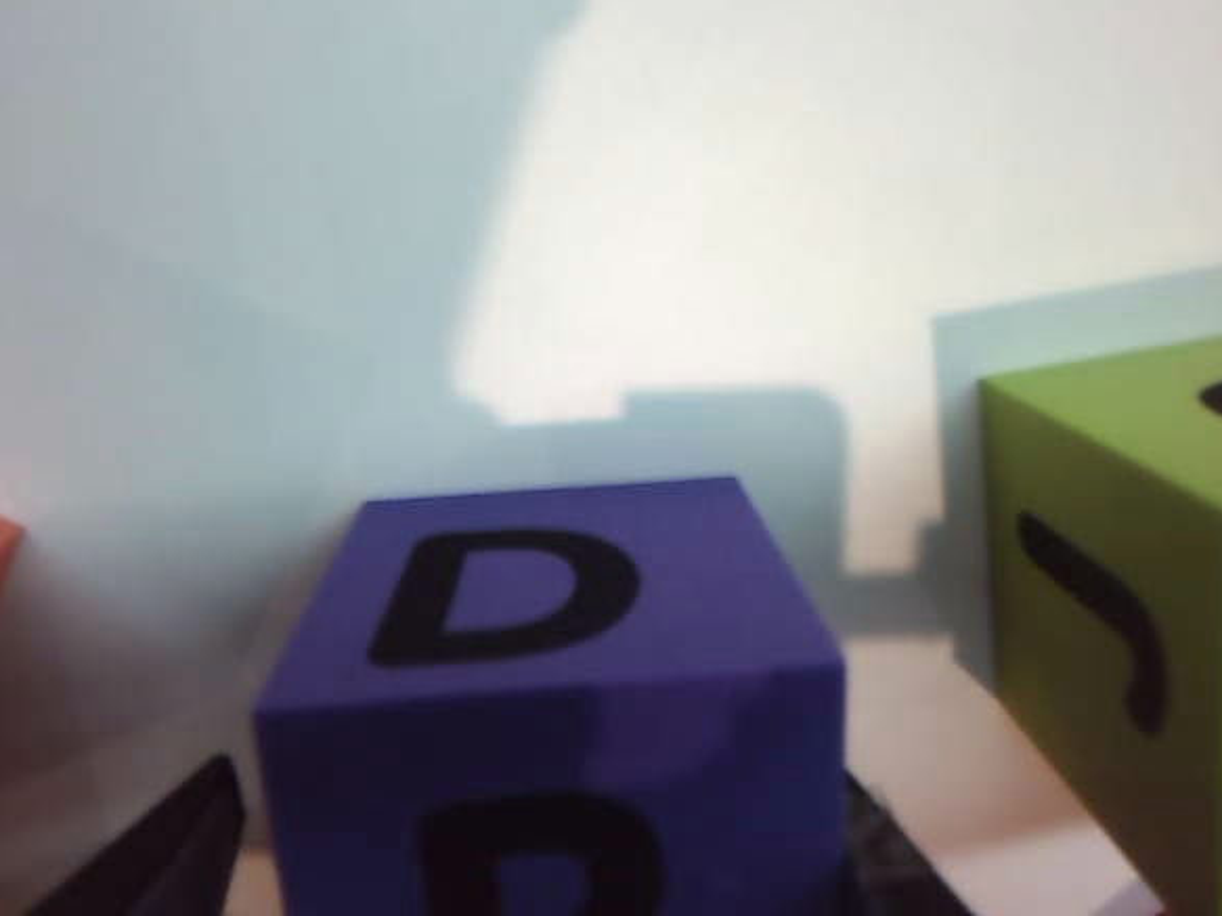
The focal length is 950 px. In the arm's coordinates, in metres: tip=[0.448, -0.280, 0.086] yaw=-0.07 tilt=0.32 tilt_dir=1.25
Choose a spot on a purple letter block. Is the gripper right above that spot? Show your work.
Purple letter block: pixel (541, 644)
Where the gripper would land: (526, 796)
Offset right in the image ≈ 0.001 m
Offset up in the image ≈ 0.018 m
Image right, in the arm's axes = (cos(yaw), sin(yaw)) = (cos(-0.07), sin(-0.07)) = (0.998, -0.070)
Image up, in the arm's axes = (-sin(yaw), cos(yaw)) = (0.070, 0.998)
Move = offset right × image right + offset up × image up = 0.001 × (0.998, -0.070) + 0.018 × (0.070, 0.998) = (0.002, 0.018) m
Goal = tip + move = (0.448, -0.280) + (0.002, 0.018) = (0.450, -0.262) m
Length of the move = √(0.002² + 0.018²) = 0.018 m
Lined up (within 0.02 m)? 0.018 < 0.02, so yes
